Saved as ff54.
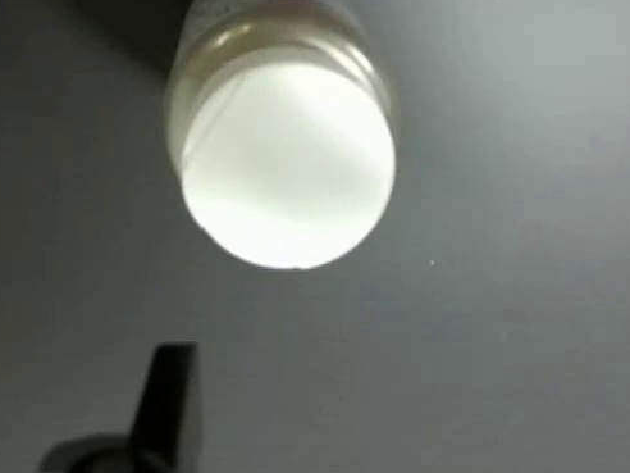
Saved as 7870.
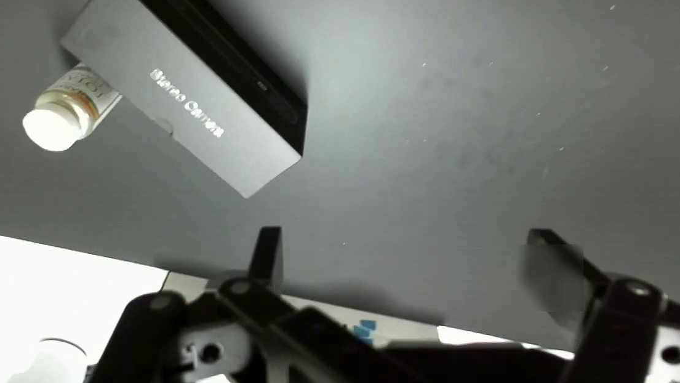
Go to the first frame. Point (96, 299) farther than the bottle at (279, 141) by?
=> 12.6cm farther.
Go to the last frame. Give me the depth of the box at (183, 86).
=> The depth is 36.4cm.
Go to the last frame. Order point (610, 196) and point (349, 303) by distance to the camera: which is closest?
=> The nearer one is point (610, 196).
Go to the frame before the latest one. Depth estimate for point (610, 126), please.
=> Approximately 29.0cm.
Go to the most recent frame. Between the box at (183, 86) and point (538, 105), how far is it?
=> It's about 35.4cm.
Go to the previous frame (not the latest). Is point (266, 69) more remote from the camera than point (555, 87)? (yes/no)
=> no
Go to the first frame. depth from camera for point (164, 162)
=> Around 28.2cm.
